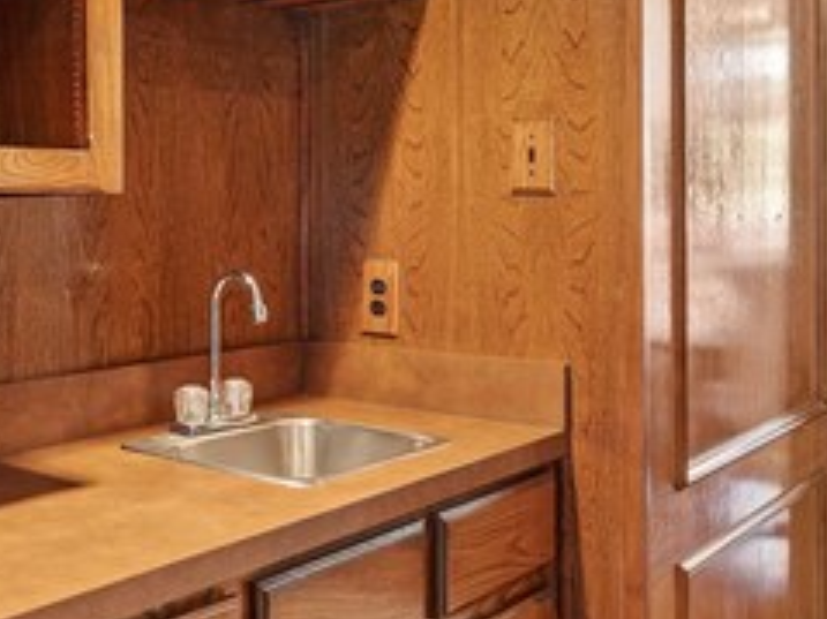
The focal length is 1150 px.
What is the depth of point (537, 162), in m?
2.012
